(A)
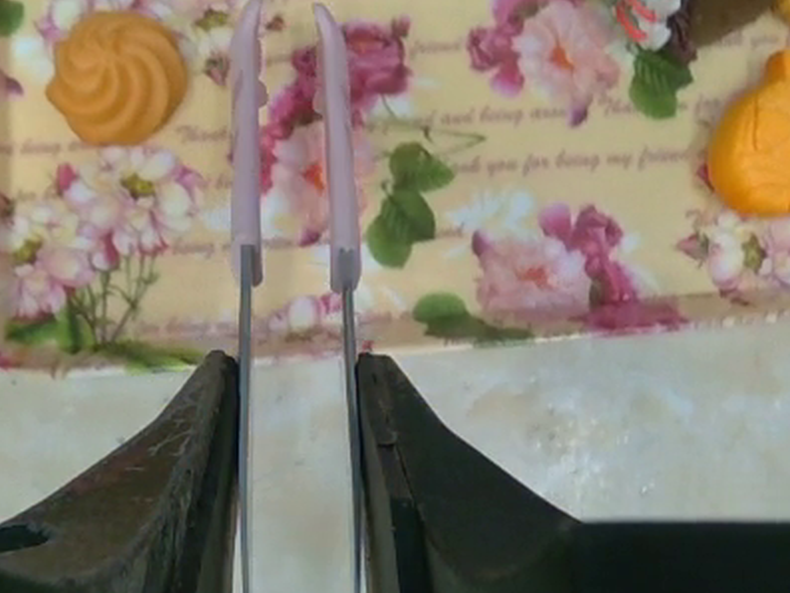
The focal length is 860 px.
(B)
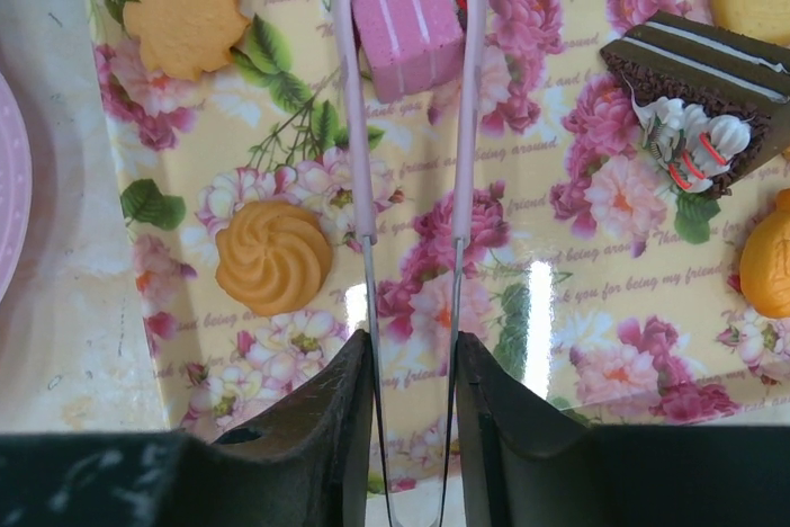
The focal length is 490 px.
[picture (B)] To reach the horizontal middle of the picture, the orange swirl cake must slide right.
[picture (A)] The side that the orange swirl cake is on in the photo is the left.
